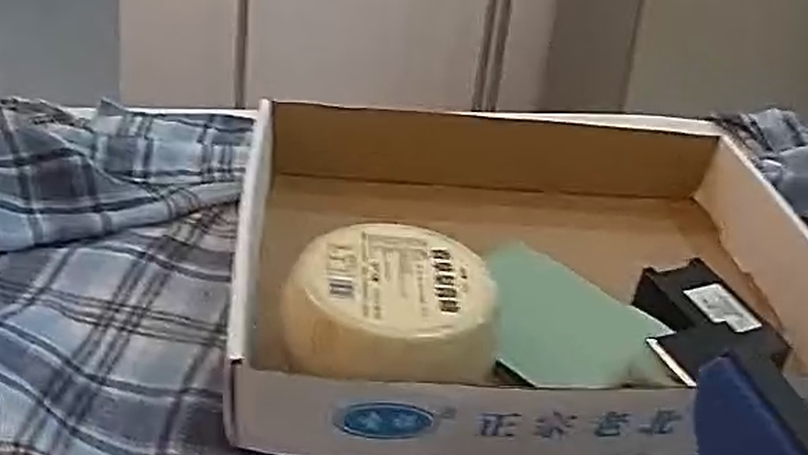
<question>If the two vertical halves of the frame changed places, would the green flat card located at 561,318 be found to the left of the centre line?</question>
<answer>yes</answer>
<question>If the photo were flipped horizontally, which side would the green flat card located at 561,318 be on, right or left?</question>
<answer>left</answer>
